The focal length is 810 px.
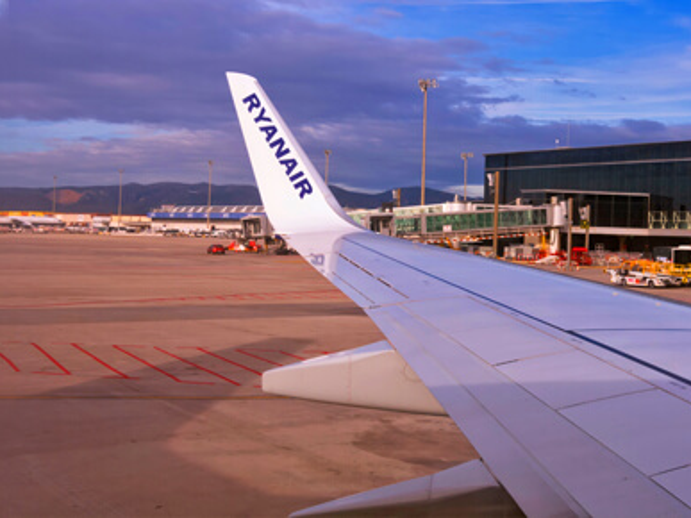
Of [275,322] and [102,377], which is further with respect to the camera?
[275,322]

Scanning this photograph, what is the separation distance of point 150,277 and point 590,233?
3979 cm

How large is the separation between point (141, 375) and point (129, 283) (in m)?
23.2

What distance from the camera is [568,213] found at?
59757mm

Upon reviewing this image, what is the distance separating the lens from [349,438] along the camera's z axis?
11087 millimetres

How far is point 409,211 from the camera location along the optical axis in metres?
62.4

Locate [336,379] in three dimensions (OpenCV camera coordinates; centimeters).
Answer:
(-6, 79, 530)

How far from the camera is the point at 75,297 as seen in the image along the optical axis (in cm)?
3018

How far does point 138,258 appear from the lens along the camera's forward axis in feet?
201

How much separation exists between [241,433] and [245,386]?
3.09m

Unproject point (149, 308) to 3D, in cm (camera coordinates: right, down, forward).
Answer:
(-653, 163, 2693)

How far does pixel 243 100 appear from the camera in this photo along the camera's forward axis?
6.90 meters

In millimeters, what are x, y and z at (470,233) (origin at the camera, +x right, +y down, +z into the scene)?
(9170, -1898, 58868)

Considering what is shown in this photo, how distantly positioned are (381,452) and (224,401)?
11.9 feet

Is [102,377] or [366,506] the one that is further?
[102,377]

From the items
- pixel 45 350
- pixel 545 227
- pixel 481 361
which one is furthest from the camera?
pixel 545 227

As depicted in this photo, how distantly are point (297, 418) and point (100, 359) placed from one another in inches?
254

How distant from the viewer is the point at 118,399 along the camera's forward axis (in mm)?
13150

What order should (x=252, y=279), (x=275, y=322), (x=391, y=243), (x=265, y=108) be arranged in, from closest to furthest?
(x=265, y=108) < (x=391, y=243) < (x=275, y=322) < (x=252, y=279)

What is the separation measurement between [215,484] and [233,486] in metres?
0.21

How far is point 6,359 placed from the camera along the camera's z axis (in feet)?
54.6

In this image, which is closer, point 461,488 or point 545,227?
point 461,488

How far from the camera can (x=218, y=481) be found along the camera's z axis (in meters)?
9.14
